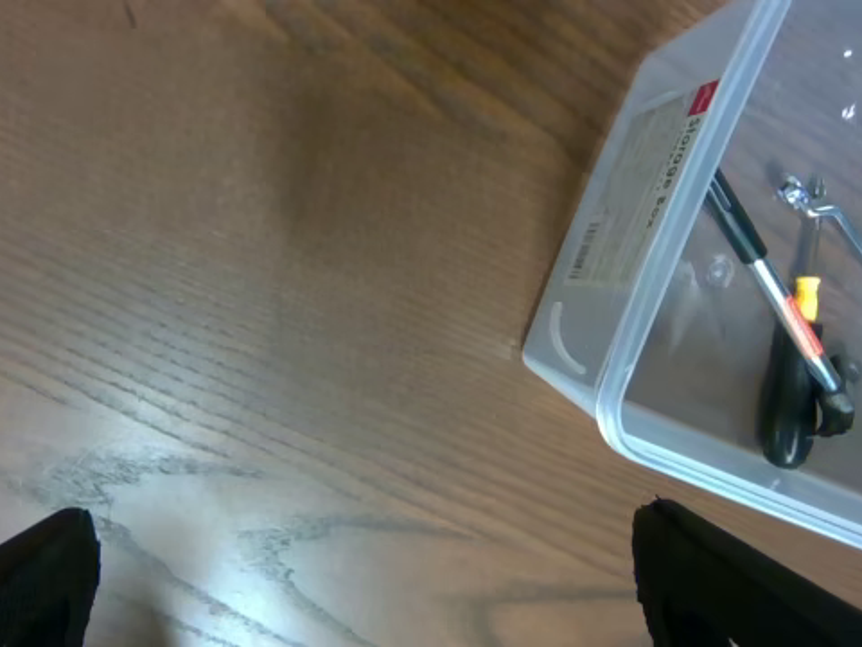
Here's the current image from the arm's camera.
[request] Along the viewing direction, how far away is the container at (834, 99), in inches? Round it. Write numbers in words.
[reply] twelve inches
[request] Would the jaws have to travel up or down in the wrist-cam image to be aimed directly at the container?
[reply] up
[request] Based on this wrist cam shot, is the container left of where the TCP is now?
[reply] no
